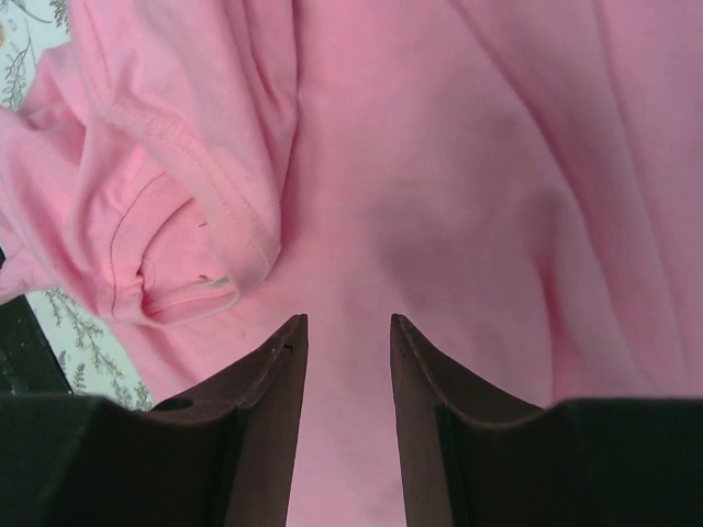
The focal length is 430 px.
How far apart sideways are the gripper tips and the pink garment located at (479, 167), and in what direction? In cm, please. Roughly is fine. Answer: right 5 cm
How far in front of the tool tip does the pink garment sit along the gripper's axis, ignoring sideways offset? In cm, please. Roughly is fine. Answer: 5 cm
